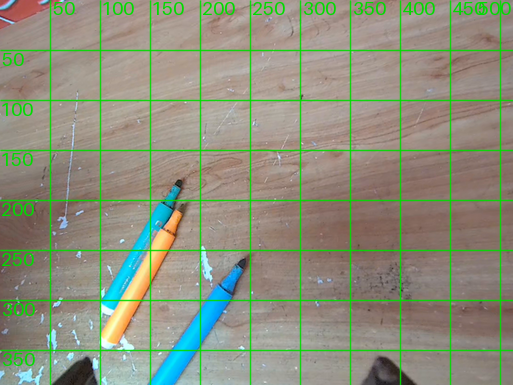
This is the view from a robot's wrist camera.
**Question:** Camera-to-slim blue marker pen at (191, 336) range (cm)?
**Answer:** Estimated at 22.7 centimeters.

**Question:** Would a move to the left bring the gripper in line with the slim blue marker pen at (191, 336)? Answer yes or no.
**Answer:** Yes.

